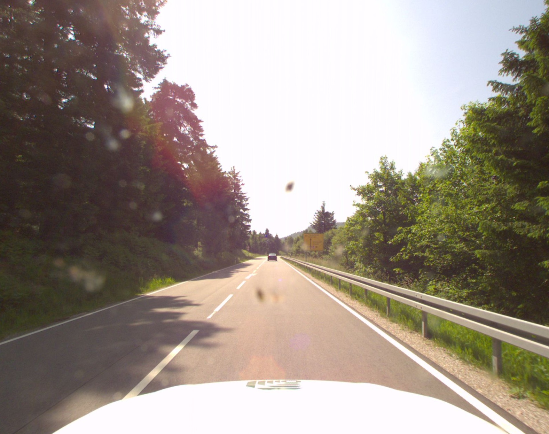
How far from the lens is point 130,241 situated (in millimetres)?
22348

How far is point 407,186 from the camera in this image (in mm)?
23723

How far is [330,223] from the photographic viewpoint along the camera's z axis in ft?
244

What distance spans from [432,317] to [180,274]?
19320 millimetres

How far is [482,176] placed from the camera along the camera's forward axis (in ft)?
52.2

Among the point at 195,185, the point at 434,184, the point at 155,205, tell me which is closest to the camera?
the point at 434,184

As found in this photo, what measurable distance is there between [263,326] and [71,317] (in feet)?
17.2

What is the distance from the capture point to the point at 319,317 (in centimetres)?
756

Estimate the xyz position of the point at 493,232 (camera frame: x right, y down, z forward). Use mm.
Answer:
(7524, 551, 11785)

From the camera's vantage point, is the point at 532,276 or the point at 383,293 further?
the point at 532,276

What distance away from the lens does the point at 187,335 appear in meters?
6.02

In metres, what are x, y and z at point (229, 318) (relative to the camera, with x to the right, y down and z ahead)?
(-1.05, 2.33, 7.58)

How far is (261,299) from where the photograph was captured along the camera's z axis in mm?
10932

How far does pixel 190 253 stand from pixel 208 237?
7.46 metres

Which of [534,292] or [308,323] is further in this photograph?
[534,292]

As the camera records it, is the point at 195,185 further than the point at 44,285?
Yes

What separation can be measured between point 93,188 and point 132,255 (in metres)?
4.59

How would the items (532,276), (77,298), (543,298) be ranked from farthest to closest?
(532,276)
(543,298)
(77,298)

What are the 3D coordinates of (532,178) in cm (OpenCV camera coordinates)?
(796, -114, 1077)

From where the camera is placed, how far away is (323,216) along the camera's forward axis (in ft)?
238

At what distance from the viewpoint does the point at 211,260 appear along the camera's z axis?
134 feet

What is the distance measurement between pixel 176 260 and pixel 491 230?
22.3 metres

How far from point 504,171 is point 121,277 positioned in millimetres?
16795
